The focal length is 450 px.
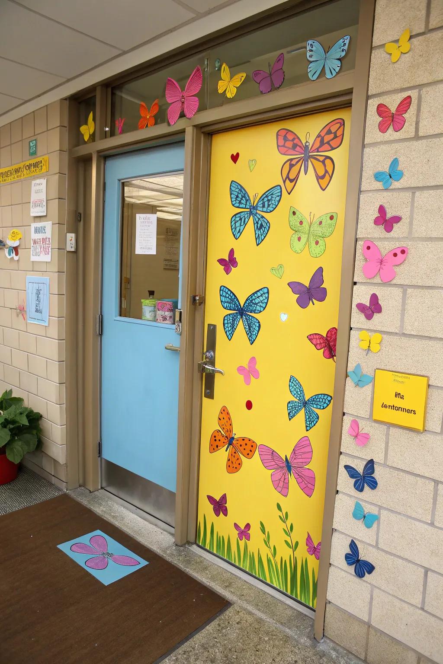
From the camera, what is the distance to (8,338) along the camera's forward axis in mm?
3299

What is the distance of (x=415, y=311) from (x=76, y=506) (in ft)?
7.36

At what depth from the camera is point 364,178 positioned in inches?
60.5

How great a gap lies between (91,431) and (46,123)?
1946 mm

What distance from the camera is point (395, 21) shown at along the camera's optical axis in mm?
1428

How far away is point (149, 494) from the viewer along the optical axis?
102 inches

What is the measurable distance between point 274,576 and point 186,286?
1.39 m

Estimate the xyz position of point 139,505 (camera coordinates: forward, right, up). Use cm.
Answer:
(268, -49, -103)

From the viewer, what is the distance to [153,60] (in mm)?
2260

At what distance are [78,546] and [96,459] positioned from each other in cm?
63

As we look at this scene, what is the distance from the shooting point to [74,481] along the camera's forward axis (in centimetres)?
295

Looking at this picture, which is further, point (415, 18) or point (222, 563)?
point (222, 563)

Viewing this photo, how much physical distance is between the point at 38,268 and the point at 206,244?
133 centimetres

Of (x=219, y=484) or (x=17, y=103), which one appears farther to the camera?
(x=17, y=103)

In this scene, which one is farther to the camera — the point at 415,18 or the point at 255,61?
the point at 255,61

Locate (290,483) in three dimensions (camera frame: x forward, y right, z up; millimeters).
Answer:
(1961, 298, -657)

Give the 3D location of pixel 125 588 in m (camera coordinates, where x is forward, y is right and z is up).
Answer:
(2.04, -0.43, -1.16)

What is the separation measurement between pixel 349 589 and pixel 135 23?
2443mm

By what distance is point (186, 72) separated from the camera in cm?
214

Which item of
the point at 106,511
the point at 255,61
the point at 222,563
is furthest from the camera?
the point at 106,511

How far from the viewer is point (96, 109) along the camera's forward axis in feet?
8.50

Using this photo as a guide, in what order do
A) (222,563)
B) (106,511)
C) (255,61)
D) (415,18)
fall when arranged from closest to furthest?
(415,18) → (255,61) → (222,563) → (106,511)

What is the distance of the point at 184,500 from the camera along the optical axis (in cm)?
232
